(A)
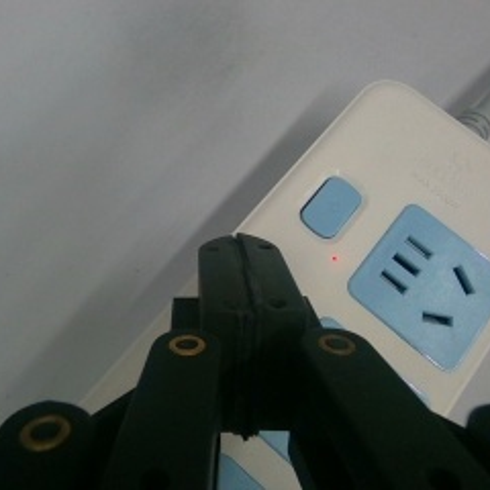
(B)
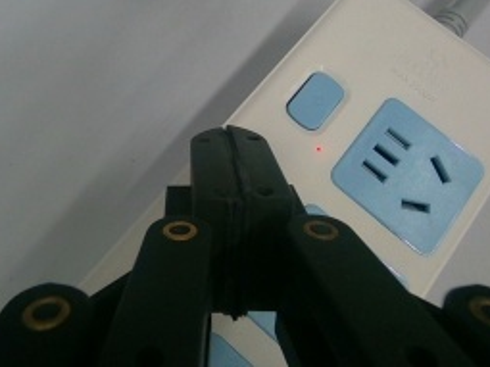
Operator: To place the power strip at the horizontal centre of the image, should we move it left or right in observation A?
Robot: Left
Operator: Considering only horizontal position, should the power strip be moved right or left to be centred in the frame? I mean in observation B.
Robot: Left
